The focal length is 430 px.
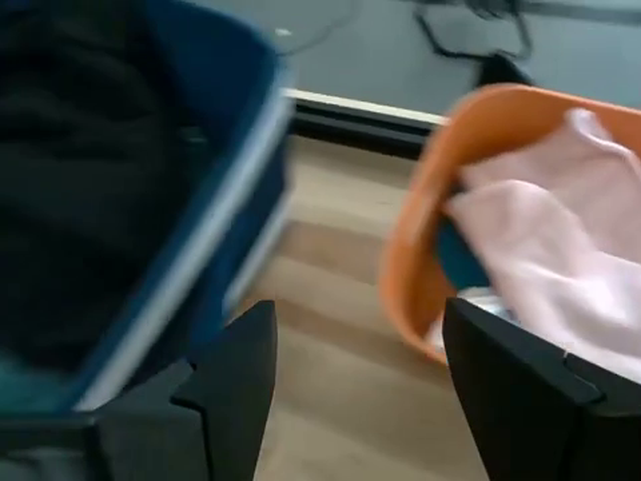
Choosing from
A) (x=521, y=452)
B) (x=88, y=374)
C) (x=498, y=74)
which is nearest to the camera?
(x=521, y=452)

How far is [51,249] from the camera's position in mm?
172

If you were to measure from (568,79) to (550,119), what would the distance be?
138.0cm

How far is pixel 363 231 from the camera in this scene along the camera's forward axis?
0.947ft

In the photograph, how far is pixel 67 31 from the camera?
23.2cm

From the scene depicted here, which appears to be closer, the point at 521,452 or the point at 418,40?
the point at 521,452

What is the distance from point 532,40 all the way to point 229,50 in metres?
1.554

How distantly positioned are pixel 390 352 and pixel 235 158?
0.484 feet

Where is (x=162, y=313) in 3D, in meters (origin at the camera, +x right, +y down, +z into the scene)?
(-0.056, 0.026, 0.154)

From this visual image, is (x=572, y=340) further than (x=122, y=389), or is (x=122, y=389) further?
(x=572, y=340)

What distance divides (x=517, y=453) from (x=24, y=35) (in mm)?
302

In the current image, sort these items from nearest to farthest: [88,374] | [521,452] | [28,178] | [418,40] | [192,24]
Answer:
[521,452] < [88,374] < [28,178] < [192,24] < [418,40]

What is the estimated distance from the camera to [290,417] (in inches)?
9.69

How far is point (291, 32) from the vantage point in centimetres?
167.1

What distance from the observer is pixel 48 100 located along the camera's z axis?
23.2cm

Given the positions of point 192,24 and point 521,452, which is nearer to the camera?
point 521,452

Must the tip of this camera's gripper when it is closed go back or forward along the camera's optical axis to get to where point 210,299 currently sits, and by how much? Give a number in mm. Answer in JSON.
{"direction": "forward", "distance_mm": 78}

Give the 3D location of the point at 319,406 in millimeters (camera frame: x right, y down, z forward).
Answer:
(0, 95, 246)

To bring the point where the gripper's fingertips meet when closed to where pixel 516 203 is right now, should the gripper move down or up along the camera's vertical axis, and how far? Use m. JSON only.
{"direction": "up", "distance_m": 0.037}

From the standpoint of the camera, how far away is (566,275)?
0.656 ft

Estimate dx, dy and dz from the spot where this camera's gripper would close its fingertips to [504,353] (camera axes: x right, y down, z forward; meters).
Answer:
(0.021, 0.002, -0.033)

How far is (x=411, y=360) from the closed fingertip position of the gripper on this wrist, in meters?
0.154

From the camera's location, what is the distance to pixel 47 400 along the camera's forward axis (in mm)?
200

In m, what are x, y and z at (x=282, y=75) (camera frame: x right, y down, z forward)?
(-0.016, -0.071, 0.185)

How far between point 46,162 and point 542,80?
1511mm

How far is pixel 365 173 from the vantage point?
307 mm

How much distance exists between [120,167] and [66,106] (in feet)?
0.224
